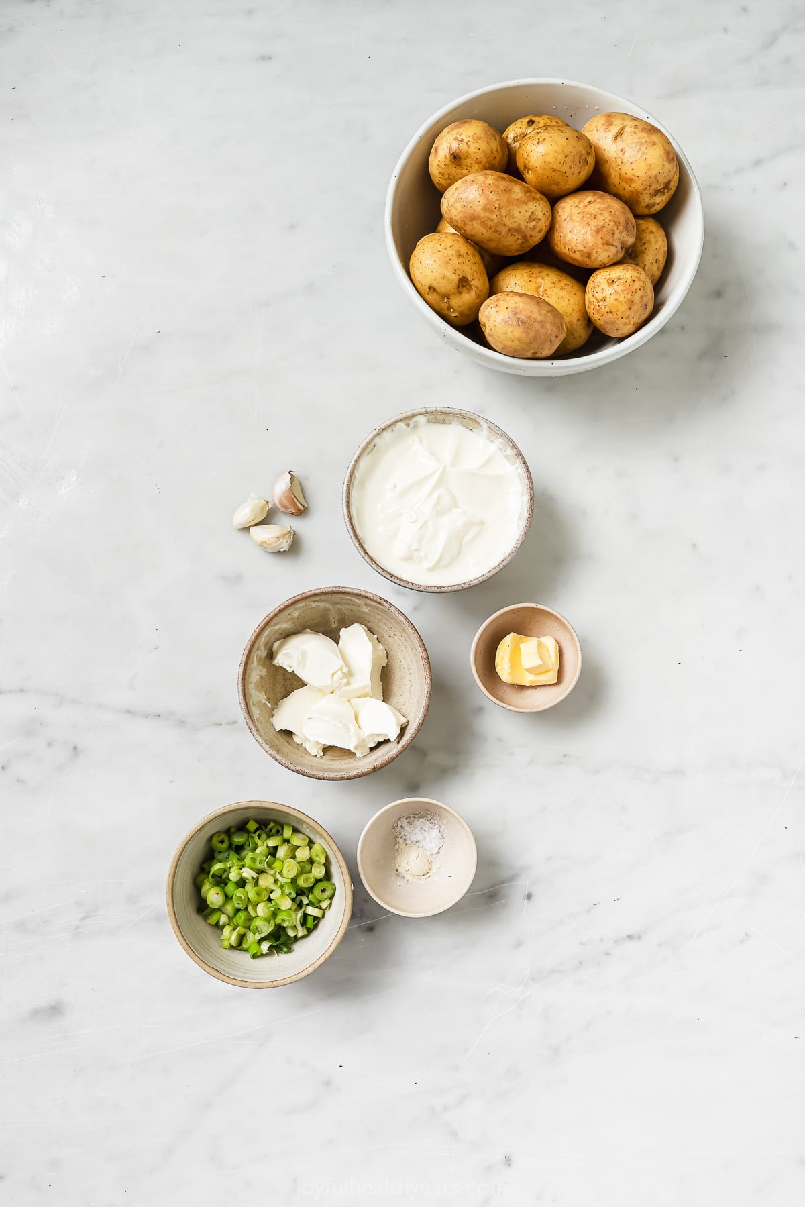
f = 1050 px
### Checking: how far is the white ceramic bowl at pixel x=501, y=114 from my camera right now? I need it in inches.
28.5 in from the camera.

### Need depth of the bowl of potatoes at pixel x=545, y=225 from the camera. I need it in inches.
Estimated at 26.8 in.

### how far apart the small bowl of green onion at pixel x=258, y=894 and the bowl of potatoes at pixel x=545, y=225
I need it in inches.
Just about 19.0 in.

